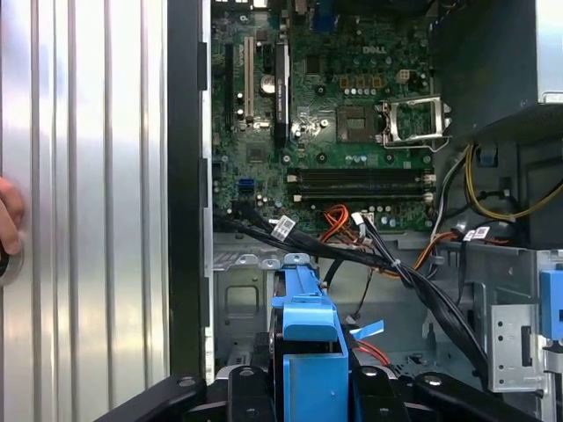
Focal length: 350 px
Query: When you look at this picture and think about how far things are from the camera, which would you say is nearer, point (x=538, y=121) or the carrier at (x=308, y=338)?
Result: carrier at (x=308, y=338)
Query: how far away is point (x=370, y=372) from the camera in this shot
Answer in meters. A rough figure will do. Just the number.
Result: 0.11
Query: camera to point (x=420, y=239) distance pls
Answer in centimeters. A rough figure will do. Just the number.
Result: 39
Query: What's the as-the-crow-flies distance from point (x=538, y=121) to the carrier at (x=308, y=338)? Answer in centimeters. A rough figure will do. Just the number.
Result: 30
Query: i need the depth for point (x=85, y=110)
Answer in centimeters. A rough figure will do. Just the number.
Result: 39
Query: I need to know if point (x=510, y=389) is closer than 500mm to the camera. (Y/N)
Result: Y
